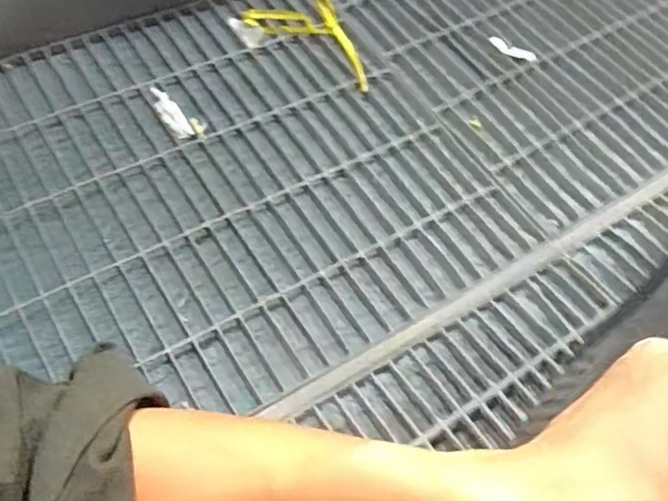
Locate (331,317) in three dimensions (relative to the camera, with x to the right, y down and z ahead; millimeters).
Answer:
(-4, 116, 1079)

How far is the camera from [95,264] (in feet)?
3.498

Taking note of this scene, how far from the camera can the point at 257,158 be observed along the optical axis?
49.92 inches

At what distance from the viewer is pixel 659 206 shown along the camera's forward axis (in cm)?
130.4

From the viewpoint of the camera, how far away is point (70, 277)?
1.047 m

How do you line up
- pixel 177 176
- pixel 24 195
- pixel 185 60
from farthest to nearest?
pixel 185 60 > pixel 177 176 > pixel 24 195

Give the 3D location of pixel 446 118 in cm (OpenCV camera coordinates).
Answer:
(24.7, -29.3, 140.4)

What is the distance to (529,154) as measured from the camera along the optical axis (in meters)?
1.413

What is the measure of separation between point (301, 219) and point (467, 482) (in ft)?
3.186

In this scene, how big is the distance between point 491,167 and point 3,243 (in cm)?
97.0

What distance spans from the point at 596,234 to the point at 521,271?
0.206 m

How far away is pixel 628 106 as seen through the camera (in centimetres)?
149.3

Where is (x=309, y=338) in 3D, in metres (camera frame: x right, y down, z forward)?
(-0.042, 0.152, 1.071)

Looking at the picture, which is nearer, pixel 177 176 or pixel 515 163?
pixel 177 176

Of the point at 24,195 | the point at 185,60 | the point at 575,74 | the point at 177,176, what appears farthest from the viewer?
the point at 575,74

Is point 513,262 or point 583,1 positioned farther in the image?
point 583,1

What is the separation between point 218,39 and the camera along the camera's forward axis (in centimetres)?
139.7

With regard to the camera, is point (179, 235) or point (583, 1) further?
point (583, 1)

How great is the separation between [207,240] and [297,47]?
0.549 m

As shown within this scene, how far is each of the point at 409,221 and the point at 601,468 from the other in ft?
3.362

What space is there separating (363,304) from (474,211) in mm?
322

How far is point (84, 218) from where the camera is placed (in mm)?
1102

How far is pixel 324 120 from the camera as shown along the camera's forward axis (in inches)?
52.47
